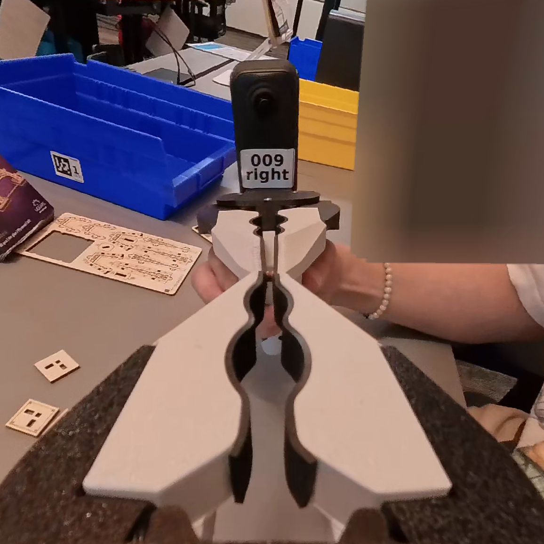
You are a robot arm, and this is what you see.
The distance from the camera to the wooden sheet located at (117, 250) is 41.3 centimeters.
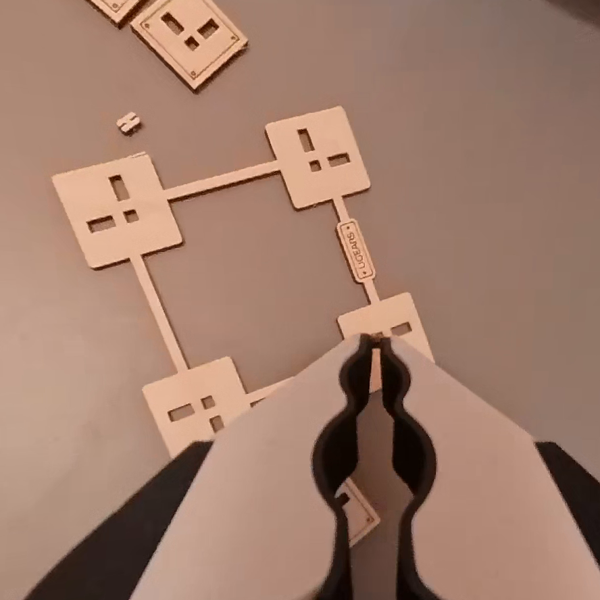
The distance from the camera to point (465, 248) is 18.1 centimeters.
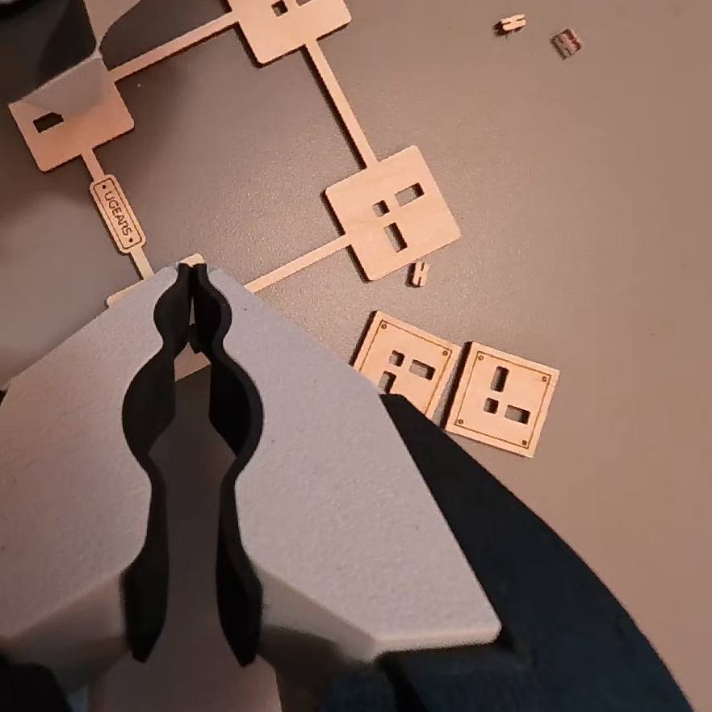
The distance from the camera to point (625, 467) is 18.3 centimeters.
